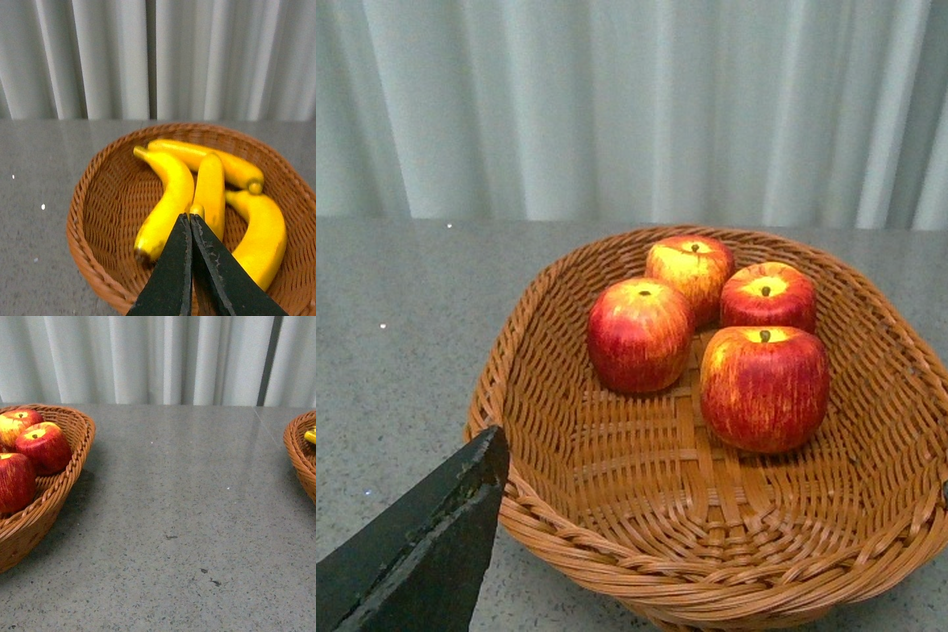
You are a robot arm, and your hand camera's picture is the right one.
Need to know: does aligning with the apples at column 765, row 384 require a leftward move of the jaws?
no
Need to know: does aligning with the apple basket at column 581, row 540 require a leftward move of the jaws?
yes
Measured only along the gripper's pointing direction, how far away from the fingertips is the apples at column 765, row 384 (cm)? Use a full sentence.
To be level with the apples at column 765, row 384, the gripper must still advance 13.2 cm.
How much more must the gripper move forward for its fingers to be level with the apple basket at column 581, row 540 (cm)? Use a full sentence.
In the gripper's forward direction, the gap from the tips to the apple basket at column 581, row 540 measures 4.0 cm.
